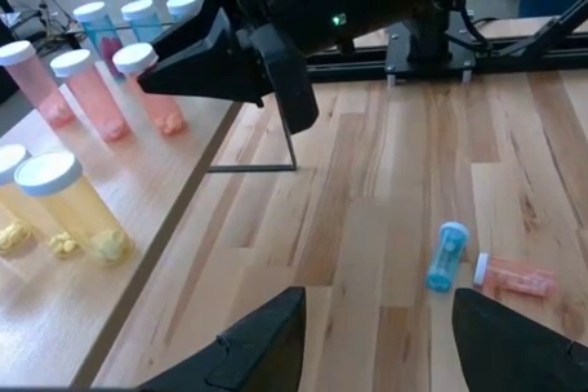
Horizontal direction for moving the pale bluish bottle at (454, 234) to the smooth white cap at (16, 52)? (left/right) -> left
Moving 100 millimetres along the pointing direction, do the gripper's fingertips overshoot the smooth white cap at (16, 52)? -> no
From the pale bluish bottle, is the smooth white cap at (16, 52) down or up in the frame? -> up
Assess: does a 110 millimetres forward motion of the gripper take the fingertips past the pale bluish bottle? -> no
